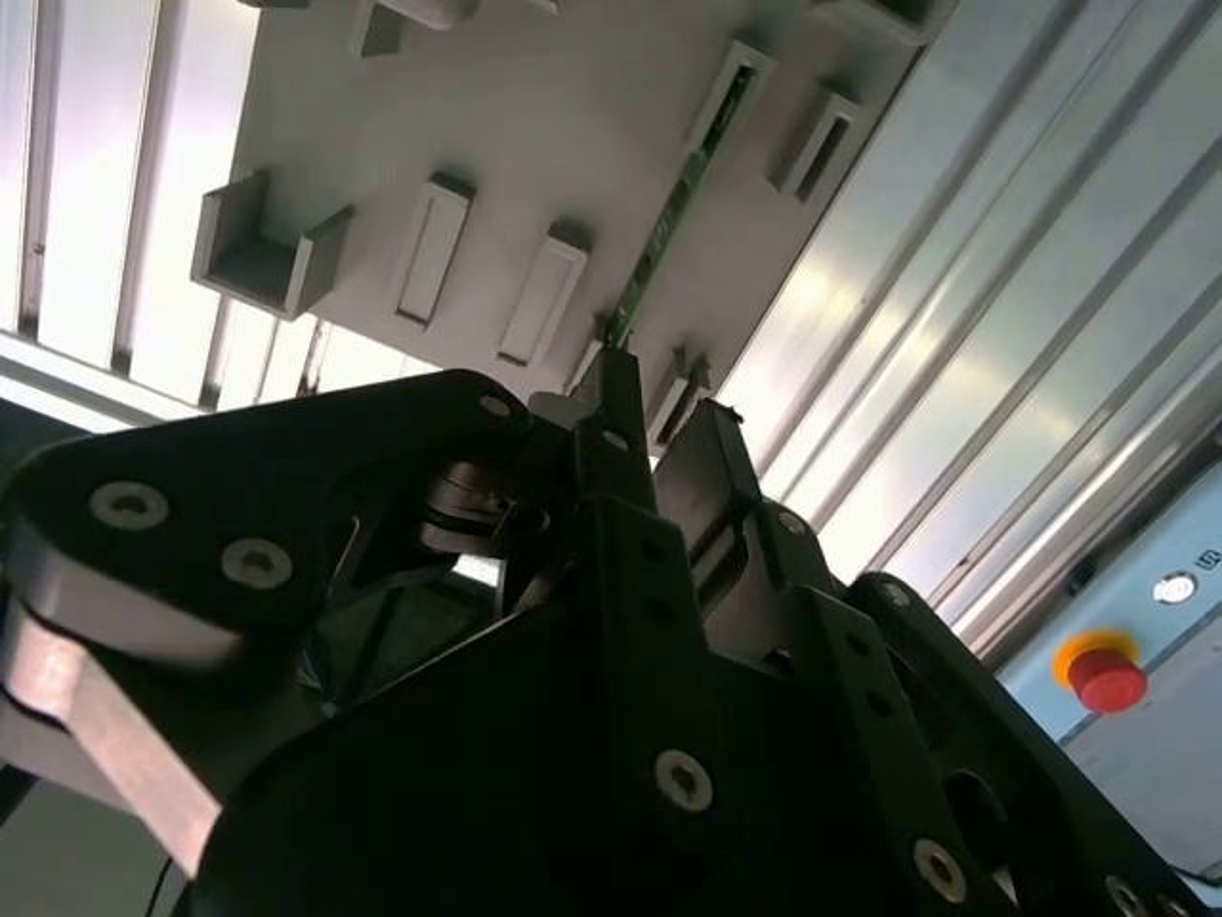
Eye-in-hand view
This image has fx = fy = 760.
Prompt: How far away from the viewer does the red button sit?
[A] 33.3 centimeters [B] 15.4 centimeters [C] 72.0 centimeters [D] 7.1 centimeters
Response: [A] 33.3 centimeters

Prompt: In the real world, how wide is the red button?
[A] 2.7 centimeters [B] 5.7 centimeters
Response: [A] 2.7 centimeters

